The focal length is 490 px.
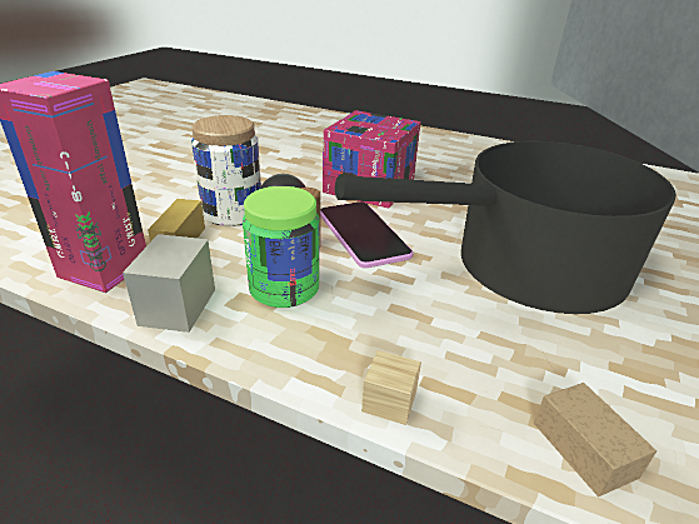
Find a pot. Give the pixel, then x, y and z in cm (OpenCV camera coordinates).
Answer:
(542, 238), at (18.5, -2.3, 48.0)

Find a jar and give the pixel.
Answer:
(225, 166)

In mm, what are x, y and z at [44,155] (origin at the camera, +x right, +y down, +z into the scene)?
(-274, -96, 442)

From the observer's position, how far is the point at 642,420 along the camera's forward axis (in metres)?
0.404

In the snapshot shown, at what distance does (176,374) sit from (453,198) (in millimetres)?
309

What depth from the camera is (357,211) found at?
2.210 ft

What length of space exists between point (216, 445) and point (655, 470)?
3.984 ft

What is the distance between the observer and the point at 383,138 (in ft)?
2.184

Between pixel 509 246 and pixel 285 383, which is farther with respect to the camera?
pixel 509 246

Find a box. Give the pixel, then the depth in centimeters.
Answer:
(593, 438), 34.6 centimeters

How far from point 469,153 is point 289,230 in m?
0.543

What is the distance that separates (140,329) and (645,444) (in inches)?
16.95

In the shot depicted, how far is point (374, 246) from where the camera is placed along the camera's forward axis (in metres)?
0.599

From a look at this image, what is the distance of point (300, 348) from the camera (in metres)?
0.459

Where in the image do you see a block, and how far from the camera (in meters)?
(390, 387), 0.374 meters

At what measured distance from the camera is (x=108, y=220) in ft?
1.627

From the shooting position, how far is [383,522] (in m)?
1.201

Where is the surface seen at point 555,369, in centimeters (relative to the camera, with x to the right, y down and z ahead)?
(18.7, 9.7, 44.9)

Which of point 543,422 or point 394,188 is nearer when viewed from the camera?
point 543,422

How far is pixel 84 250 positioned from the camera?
491 mm
